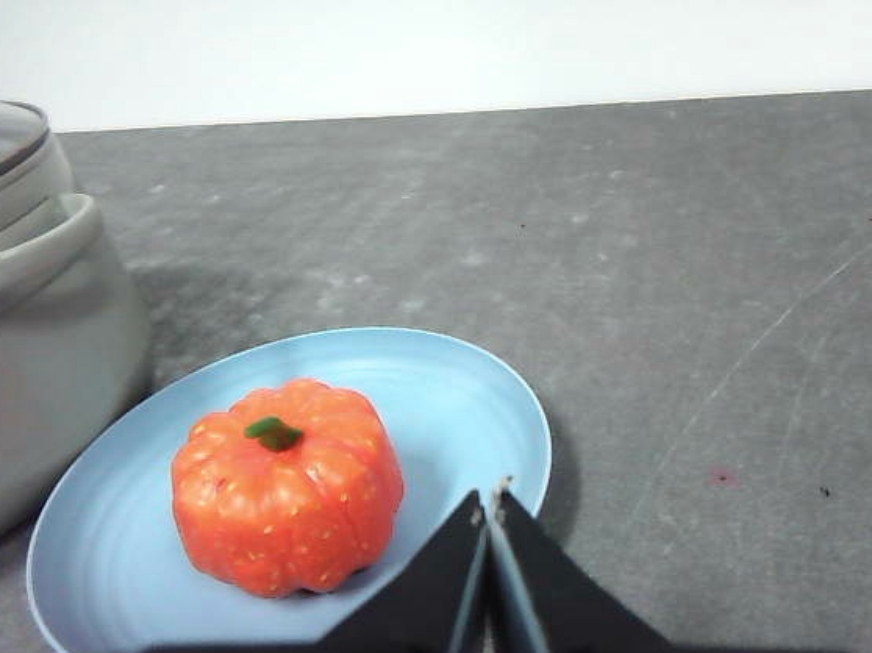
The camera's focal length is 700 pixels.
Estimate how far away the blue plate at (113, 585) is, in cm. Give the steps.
Real size ≈ 19.9 cm
Edges: (40, 629), (501, 362)
Apparent size = √((501 - 40)² + (629 - 362)²) = 533 px
Depth = focal length × real size / apparent size = 700 × 19.9 / 533 = 26.1 cm
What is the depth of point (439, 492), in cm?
29.1
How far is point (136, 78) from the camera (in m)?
0.83
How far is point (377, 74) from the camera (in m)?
0.76
